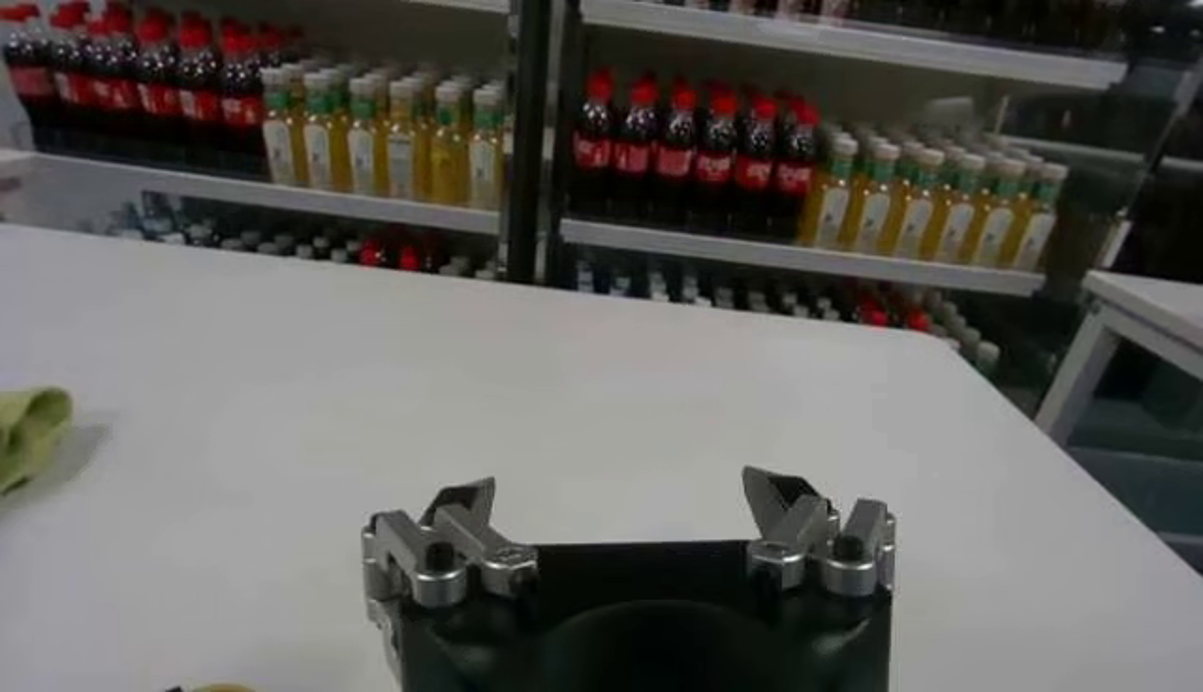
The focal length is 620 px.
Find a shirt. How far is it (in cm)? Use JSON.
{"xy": [25, 433], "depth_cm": 33.2}
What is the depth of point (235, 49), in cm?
102.5
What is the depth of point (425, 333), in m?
0.51
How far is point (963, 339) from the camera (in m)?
1.20
